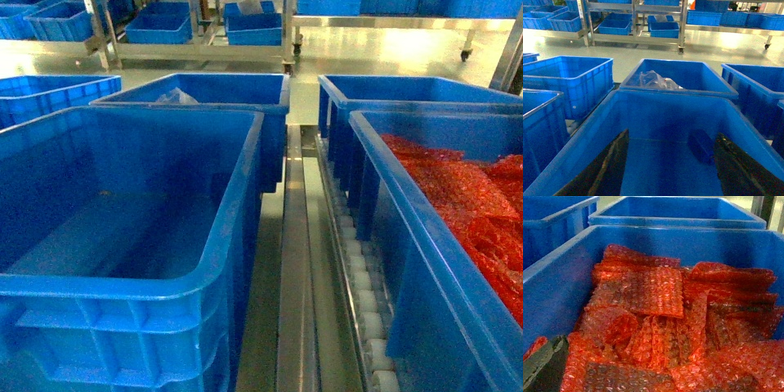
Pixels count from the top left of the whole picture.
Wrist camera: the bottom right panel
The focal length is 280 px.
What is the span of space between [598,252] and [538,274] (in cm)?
23.1

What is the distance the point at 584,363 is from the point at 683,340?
0.134m

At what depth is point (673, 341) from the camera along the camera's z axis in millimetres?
345

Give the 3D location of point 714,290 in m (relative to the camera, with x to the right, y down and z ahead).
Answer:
(0.092, -0.005, 0.427)

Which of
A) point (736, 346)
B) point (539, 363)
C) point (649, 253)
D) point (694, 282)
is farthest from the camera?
point (649, 253)

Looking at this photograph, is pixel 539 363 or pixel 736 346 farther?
pixel 736 346

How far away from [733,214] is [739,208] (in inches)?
1.43

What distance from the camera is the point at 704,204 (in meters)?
0.951

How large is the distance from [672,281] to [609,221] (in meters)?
0.205

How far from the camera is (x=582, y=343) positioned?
0.940 feet

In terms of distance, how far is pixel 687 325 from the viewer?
37.7 centimetres

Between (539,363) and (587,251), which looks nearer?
(539,363)

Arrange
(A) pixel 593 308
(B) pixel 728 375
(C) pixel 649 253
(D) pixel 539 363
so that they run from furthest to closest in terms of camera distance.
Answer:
(C) pixel 649 253, (A) pixel 593 308, (B) pixel 728 375, (D) pixel 539 363

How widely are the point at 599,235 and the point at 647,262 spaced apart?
0.361ft

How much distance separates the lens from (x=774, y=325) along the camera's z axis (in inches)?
16.90

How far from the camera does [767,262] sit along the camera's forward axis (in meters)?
0.518

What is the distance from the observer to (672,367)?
295mm

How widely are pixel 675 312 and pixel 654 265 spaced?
0.480 feet

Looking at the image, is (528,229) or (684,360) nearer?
(684,360)

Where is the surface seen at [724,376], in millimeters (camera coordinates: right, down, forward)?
(66, 76, 265)

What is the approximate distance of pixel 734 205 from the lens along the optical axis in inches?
30.97

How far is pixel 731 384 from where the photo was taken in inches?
10.09

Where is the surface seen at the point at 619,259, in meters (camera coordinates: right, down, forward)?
(-0.060, -0.062, 0.495)
